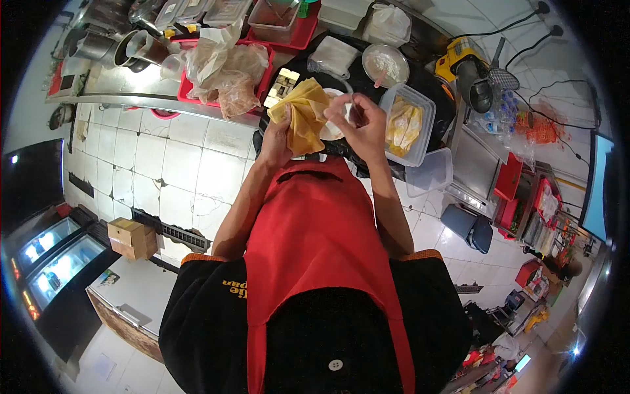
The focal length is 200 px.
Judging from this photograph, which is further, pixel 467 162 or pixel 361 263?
pixel 467 162

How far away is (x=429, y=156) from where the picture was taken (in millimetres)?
675

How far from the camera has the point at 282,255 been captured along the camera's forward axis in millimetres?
269

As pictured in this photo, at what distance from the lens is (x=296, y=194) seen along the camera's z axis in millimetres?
389

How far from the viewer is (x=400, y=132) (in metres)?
0.56

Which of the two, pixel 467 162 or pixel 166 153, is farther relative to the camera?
pixel 166 153

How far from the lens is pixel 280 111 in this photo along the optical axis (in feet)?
1.14

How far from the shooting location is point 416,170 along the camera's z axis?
701 mm

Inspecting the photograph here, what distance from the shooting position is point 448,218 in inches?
68.69

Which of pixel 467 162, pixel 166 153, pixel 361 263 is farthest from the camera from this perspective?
pixel 166 153

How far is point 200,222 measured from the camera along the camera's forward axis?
62.06 inches

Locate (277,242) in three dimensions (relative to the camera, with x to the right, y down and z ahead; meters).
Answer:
(-0.049, 0.066, 0.290)

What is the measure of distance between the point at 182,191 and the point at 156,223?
0.51m

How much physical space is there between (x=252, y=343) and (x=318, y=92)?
407 mm

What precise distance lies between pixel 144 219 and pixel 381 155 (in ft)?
7.24

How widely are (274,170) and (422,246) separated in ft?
6.69

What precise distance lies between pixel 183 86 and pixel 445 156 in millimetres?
995

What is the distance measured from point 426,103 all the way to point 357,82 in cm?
25.5

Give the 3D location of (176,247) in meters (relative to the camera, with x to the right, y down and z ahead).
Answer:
(-1.298, 0.478, 1.608)

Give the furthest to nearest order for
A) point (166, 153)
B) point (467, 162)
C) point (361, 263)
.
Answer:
point (166, 153)
point (467, 162)
point (361, 263)

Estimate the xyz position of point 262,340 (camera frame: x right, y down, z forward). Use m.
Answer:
(-0.049, 0.144, 0.165)

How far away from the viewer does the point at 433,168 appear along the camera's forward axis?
69.5cm
